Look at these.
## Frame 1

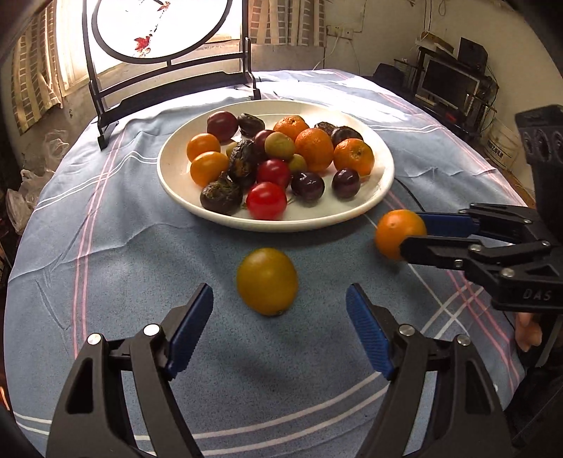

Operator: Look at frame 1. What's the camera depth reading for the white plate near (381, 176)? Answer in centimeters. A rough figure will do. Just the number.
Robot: 19
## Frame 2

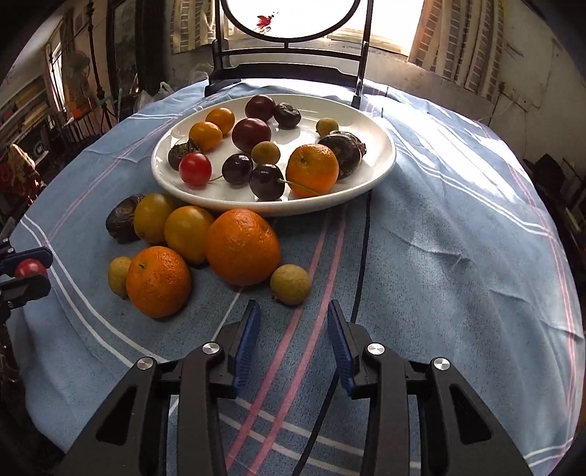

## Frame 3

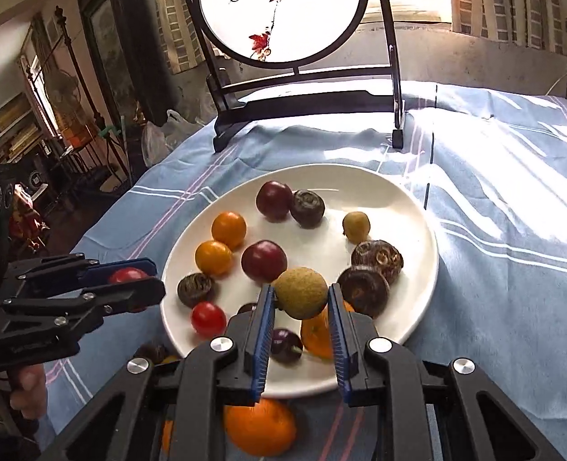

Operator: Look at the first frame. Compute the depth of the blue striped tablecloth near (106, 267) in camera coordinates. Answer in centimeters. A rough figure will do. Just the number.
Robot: 15
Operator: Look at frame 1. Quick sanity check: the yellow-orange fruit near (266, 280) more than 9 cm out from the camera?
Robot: yep
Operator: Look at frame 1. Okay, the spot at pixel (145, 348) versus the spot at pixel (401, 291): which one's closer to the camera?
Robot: spot at pixel (145, 348)
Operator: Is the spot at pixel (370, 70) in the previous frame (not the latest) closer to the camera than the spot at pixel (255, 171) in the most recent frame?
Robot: nope
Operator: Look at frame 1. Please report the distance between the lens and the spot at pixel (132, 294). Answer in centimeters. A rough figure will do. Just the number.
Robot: 14
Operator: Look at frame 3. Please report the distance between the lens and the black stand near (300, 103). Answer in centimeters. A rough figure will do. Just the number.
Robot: 47
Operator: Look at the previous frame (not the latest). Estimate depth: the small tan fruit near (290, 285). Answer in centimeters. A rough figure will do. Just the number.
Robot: 12
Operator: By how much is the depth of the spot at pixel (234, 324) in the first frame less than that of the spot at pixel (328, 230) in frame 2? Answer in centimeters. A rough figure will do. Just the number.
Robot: 4
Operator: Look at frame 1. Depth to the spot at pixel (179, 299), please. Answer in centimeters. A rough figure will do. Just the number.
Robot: 14
